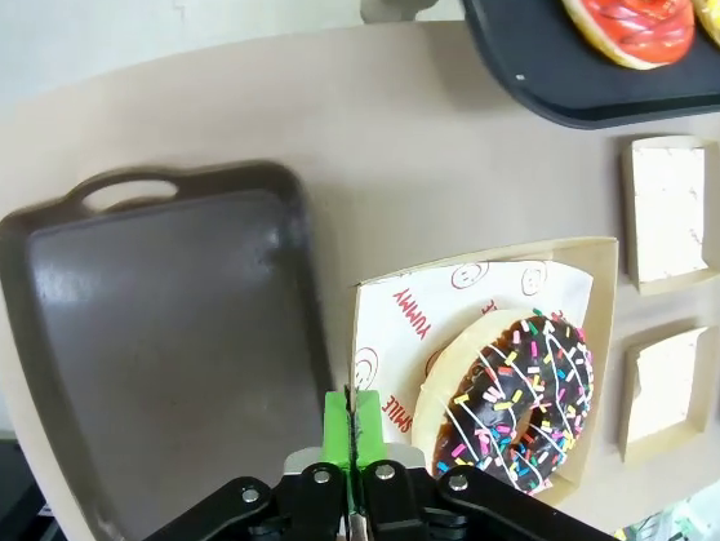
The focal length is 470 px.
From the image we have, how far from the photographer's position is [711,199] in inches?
15.92

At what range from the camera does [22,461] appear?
1.062 metres

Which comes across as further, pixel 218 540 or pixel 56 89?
pixel 56 89

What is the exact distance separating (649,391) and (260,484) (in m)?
0.491

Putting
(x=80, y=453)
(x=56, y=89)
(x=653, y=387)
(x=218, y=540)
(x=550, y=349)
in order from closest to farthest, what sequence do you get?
(x=218, y=540) → (x=550, y=349) → (x=56, y=89) → (x=80, y=453) → (x=653, y=387)

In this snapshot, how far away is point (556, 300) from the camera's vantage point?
0.576 feet

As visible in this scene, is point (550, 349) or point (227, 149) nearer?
point (550, 349)

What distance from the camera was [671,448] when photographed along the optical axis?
430 millimetres

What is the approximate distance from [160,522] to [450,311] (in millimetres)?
424

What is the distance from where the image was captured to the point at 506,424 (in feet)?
0.552

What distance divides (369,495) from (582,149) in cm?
38.4

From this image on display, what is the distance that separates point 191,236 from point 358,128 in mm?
160

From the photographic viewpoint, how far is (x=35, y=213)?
0.326 meters

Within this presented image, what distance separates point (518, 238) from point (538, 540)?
0.339 m

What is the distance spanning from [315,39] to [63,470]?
0.460 meters

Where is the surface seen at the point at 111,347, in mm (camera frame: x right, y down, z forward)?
(-220, 68, 371)

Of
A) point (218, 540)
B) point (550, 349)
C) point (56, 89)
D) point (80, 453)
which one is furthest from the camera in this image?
point (80, 453)

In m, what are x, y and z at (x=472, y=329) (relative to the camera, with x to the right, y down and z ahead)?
(0.039, 0.021, 0.160)

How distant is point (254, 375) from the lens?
386 millimetres

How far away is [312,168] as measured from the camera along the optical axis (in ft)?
1.198

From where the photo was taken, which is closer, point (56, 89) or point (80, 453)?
point (56, 89)

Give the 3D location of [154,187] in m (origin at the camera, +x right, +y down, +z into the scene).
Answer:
(-0.166, -0.067, 0.349)

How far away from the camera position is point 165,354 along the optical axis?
37.6 centimetres
